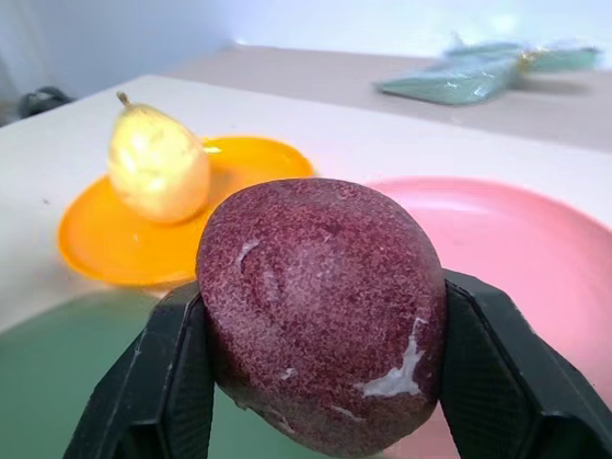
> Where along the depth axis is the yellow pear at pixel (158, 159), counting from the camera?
~0.290m
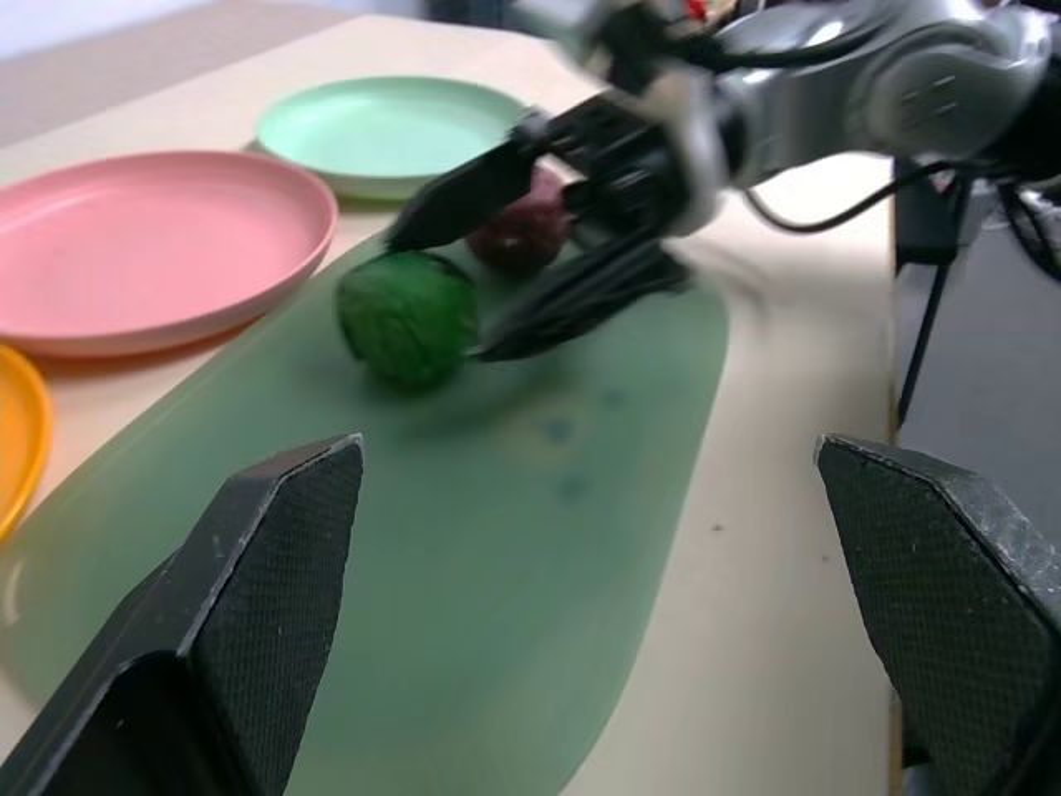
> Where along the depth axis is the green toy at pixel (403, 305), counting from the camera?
~0.246m
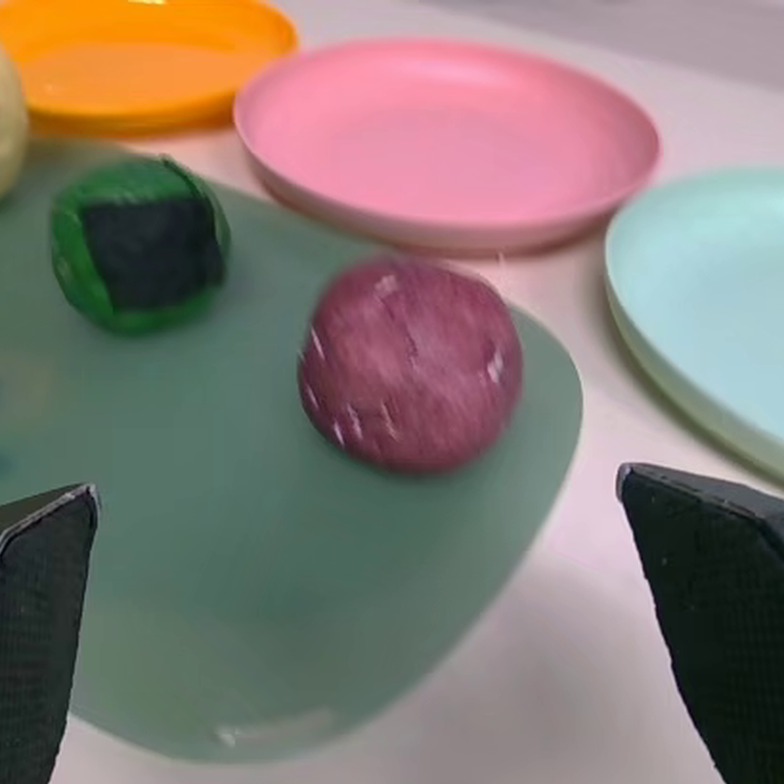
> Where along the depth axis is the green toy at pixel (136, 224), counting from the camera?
~0.232m
